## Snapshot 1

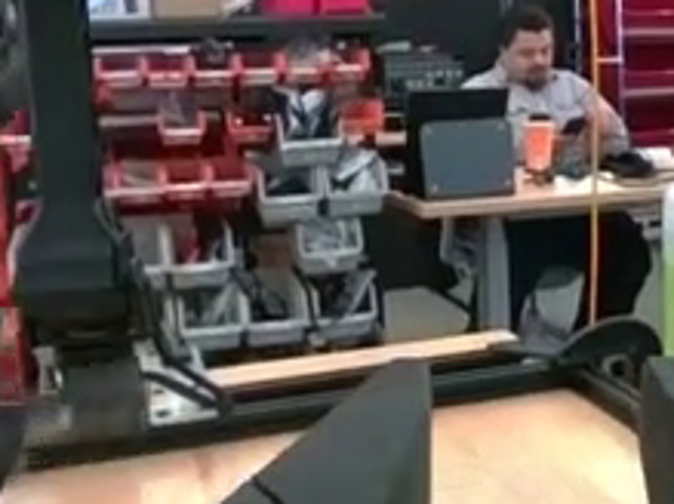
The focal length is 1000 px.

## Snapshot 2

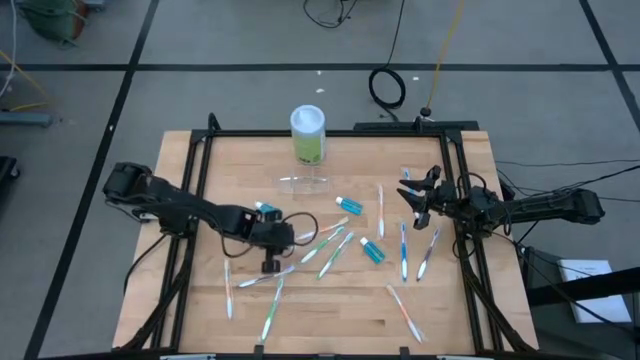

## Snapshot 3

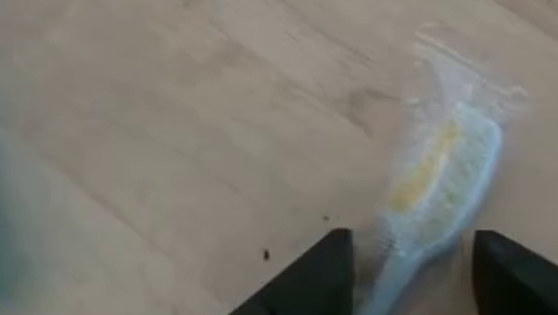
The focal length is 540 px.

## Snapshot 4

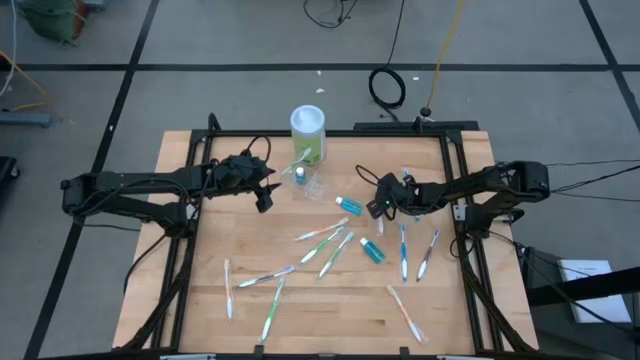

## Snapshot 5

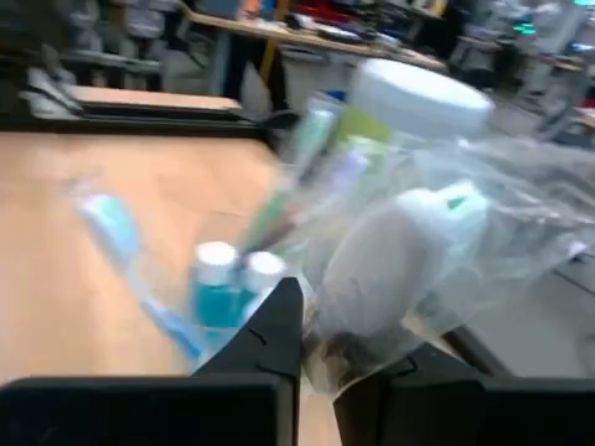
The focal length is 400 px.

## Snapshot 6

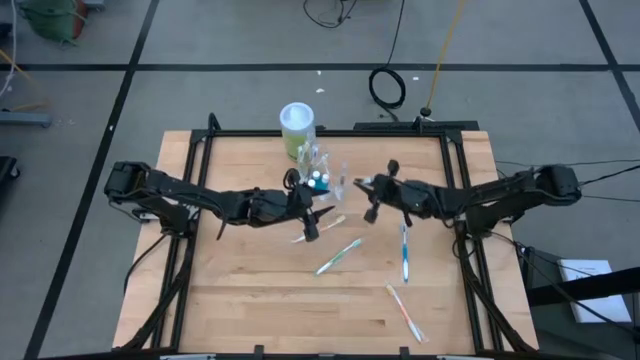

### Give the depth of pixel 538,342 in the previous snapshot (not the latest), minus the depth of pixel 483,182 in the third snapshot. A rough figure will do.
1.7 m

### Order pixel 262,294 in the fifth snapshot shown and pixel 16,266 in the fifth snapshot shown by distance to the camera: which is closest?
pixel 262,294 in the fifth snapshot shown

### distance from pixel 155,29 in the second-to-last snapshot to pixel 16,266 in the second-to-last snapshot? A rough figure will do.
1.9 m

